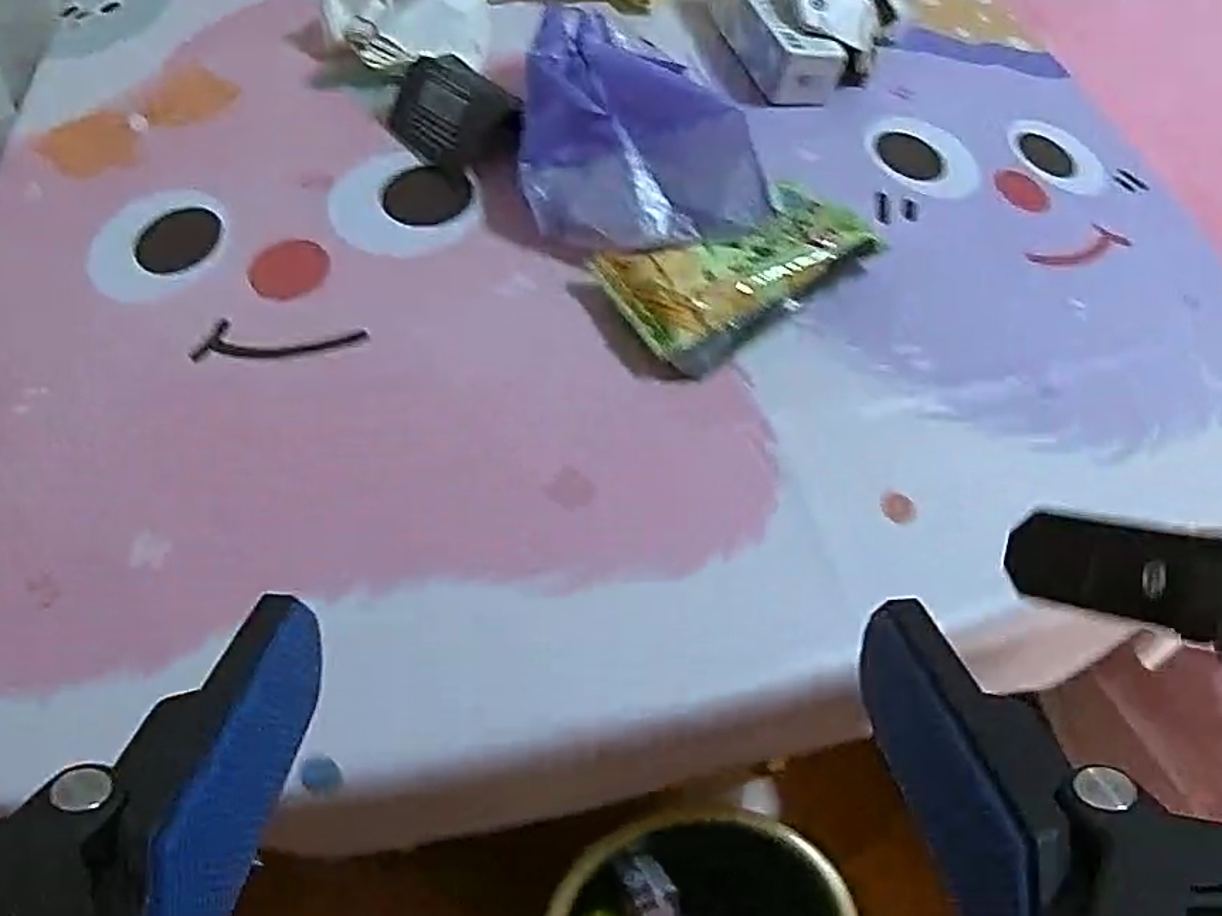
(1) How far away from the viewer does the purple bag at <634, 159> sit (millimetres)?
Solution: 341 mm
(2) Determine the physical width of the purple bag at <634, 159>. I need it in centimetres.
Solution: 9 cm
